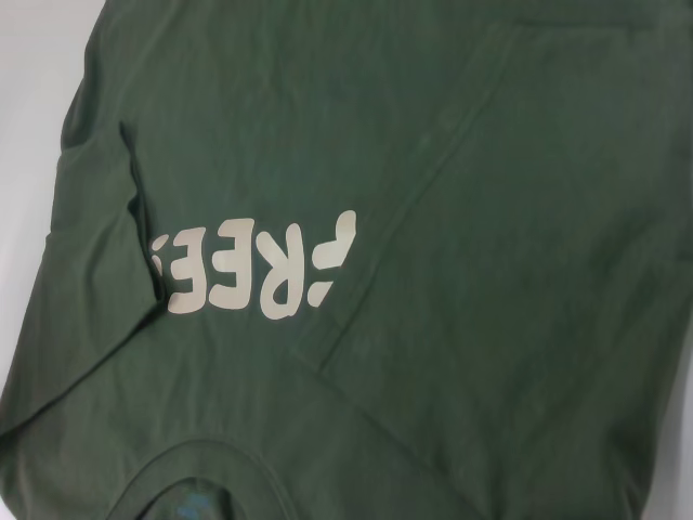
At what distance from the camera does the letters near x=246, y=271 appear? 0.380 m
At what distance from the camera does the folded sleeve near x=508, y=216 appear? 0.280 m
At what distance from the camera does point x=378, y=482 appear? 0.284 m
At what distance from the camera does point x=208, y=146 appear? 0.440 m
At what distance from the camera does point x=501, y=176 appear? 0.288 m
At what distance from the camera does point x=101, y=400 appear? 0.436 m
